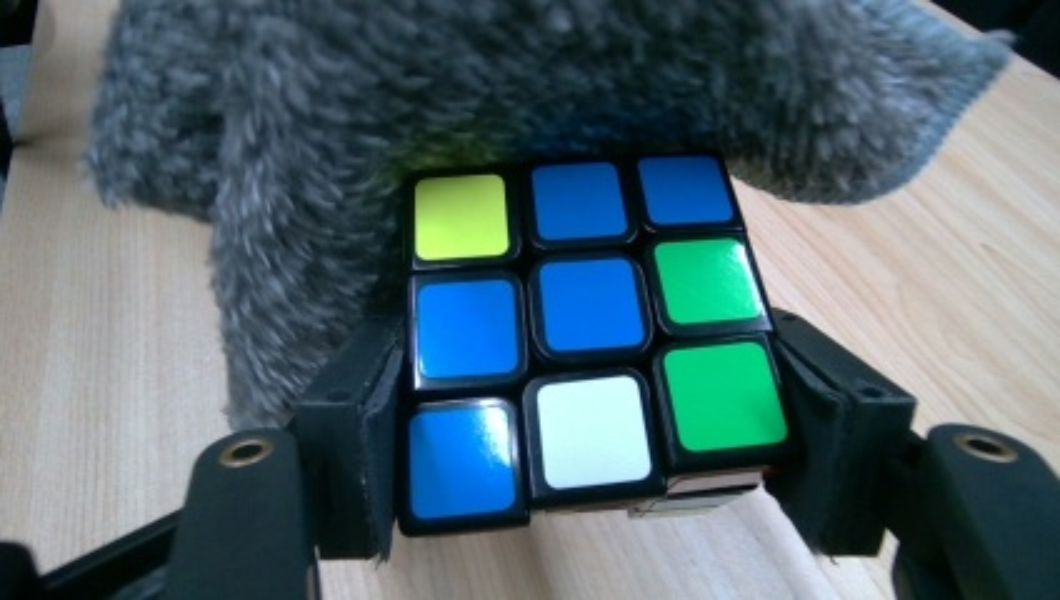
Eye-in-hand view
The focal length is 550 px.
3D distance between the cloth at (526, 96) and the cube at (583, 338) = 0.044 m
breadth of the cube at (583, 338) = 0.054 m
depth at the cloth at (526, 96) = 0.094 m
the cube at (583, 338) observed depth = 0.080 m
